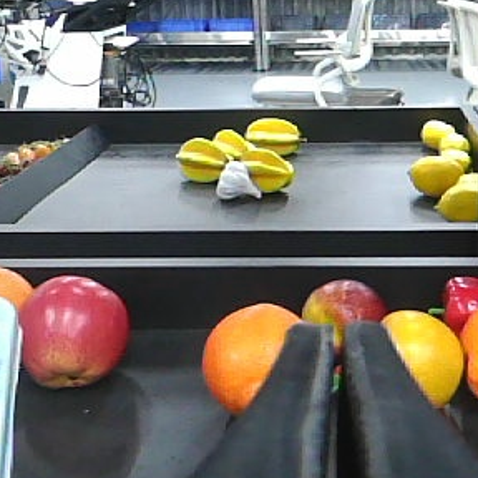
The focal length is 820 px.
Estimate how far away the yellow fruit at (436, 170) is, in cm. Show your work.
Real size ≈ 6.7 cm
Edge pixels: (417, 190), (449, 158)
Size in the image = √((449 - 417)² + (190 - 158)²) = 45 px
Depth = focal length · real size / size in the image = 820 · 6.7 / 45 = 122.1 cm
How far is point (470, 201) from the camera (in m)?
1.087
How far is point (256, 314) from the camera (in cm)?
66.9
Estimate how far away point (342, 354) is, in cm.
10.9
